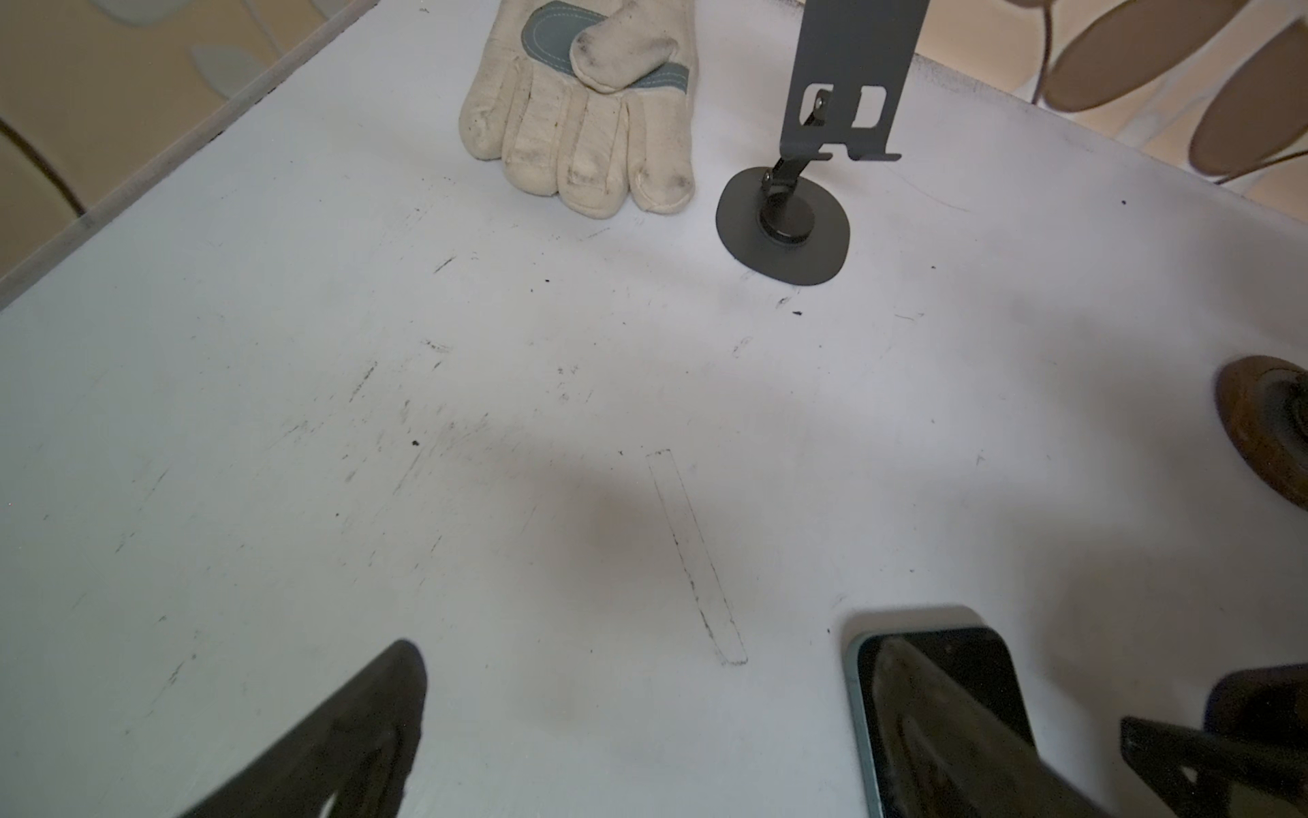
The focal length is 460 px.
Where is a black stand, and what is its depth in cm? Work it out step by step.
Position in the image: (841, 85)
Opposite edges: (785, 111), (896, 160)
Size in the image = sqrt((896 - 785)^2 + (160 - 111)^2) = 121 px
Actual size ≈ 6.0 cm
Distance from the camera = focal length * actual size / size in the image = 460 * 6.0 / 121 = 22.8 cm
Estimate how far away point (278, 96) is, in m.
0.26
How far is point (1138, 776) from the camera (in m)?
0.19
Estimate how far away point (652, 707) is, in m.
0.17
